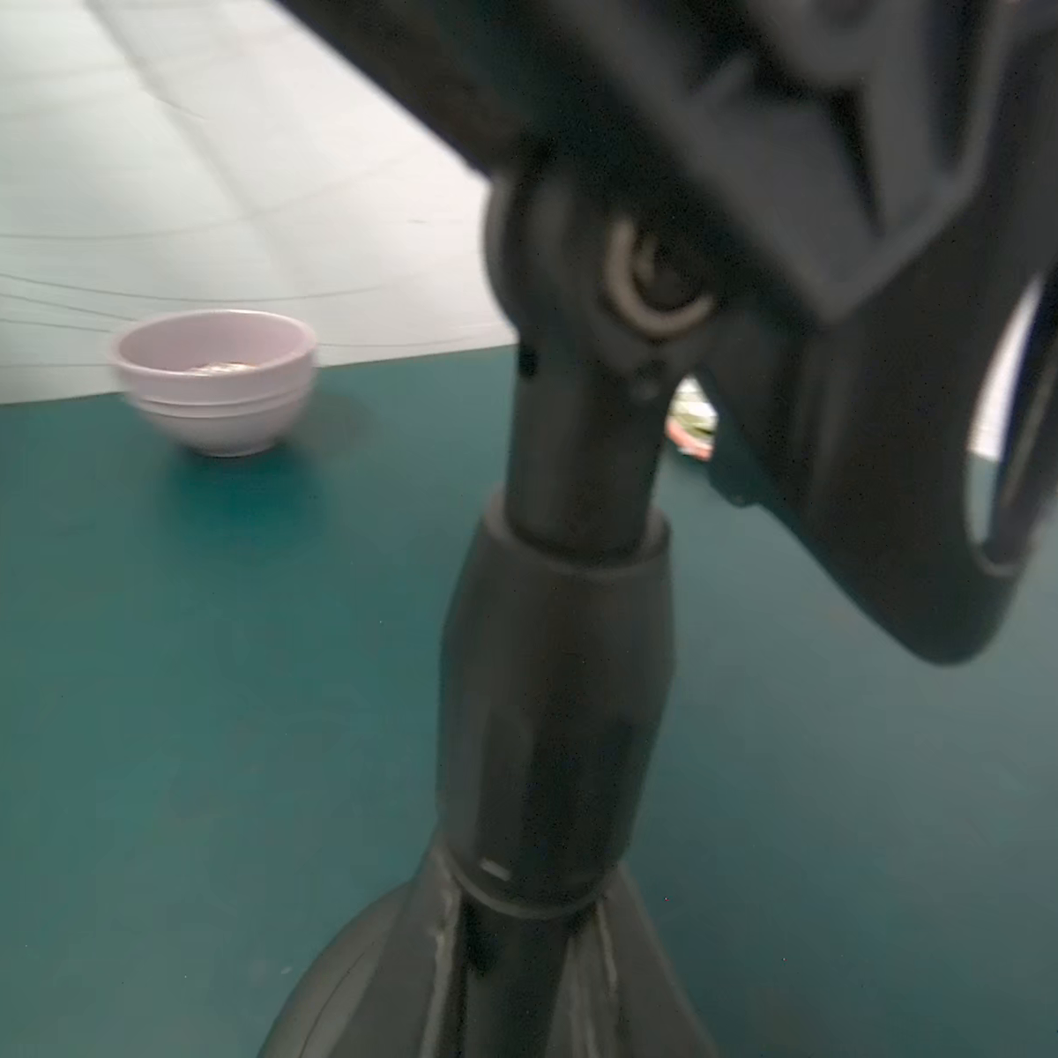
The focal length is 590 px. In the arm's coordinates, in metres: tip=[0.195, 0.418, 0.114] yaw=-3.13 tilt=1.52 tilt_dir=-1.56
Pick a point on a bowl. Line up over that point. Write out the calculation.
Bowl: at (218, 332)
Where the gripper would land: below the image
Error right in the image ≈ -0.212 m
Error up in the image ≈ 0.383 m
Image right, in the arm's axes = (cos(yaw), sin(yaw)) = (cos(-3.13), sin(-3.13)) = (-1.000, -0.012)
Image up, in the arm's axes = (-sin(yaw), cos(yaw)) = (0.012, -1.000)
Move = error right · image right + error up · image up = -0.212 · (-1.000, -0.012) + 0.383 · (0.012, -1.000) = (0.217, -0.380) m
New position = tip + move = (0.195, 0.418) + (0.217, -0.380) = (0.412, 0.038) m
Length of the move = √(0.217² + (-0.380)²) = 0.438 m
Lined up already (within 0.02 m)? 0.438 ≥ 0.02, so no
